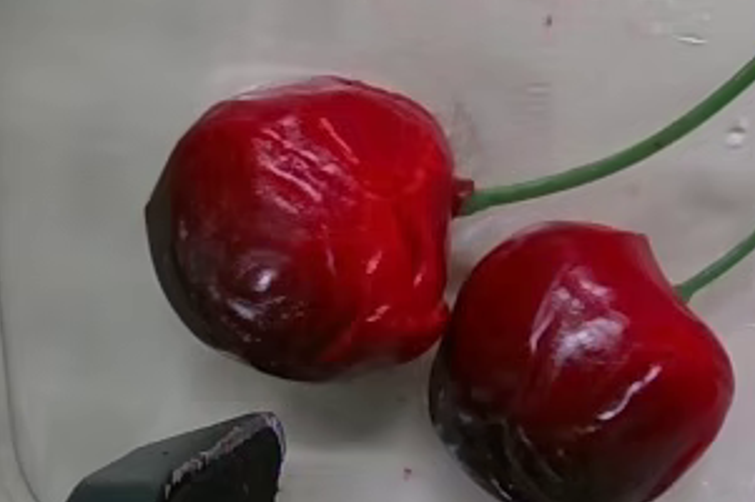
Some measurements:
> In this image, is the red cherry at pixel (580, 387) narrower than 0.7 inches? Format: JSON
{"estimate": false}
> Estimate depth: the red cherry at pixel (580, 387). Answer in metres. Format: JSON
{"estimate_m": 0.105}
